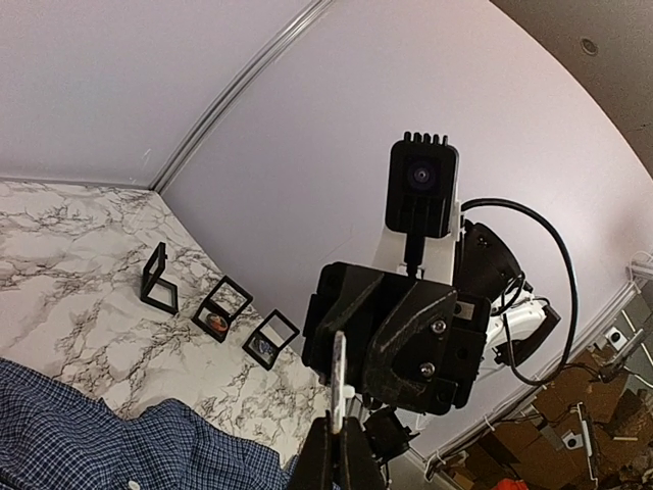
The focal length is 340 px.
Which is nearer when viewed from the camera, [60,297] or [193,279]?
[60,297]

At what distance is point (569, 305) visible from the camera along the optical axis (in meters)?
0.656

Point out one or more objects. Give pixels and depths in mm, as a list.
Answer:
- brooch (337, 374): 89 mm

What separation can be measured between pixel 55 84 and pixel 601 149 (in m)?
1.099

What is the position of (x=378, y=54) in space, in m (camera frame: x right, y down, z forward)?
(0.104, -0.458, 0.709)

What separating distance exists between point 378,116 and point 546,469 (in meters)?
2.527

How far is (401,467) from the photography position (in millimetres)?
667

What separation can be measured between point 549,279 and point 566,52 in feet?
4.076

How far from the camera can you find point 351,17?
2.337 ft

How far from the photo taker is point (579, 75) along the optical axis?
1.186 m

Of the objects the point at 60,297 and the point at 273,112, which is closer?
the point at 60,297

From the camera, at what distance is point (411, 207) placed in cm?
17.6

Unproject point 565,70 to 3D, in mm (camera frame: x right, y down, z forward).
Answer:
(556, -431, 616)

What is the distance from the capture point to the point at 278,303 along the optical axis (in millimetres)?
801

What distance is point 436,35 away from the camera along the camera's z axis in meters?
0.676

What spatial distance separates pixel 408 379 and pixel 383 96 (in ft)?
2.289

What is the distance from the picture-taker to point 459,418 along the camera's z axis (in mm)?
733

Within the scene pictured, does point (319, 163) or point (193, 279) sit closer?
point (193, 279)
